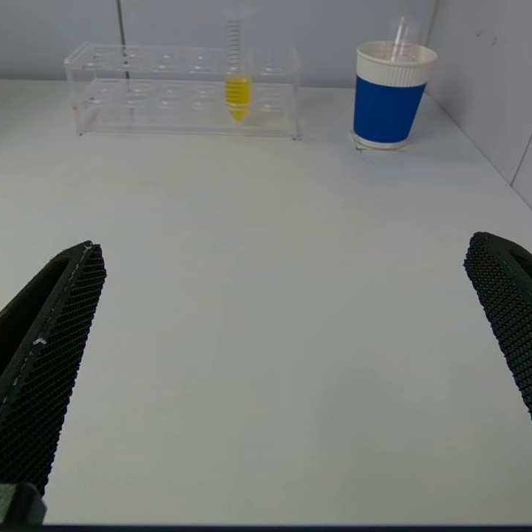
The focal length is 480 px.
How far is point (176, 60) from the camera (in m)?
0.649
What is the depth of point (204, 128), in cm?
52.5
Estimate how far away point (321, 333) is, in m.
0.293
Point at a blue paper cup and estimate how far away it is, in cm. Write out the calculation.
Position in the image: (390, 82)
Endpoints: (392, 148), (396, 62)
Span in pixels = sqrt((396 - 392)**2 + (148 - 62)**2) = 86 px
Actual span ~ 8.7 cm
Depth = focal length * actual span / span in pixels = 480 * 8.7 / 86 = 48.6 cm
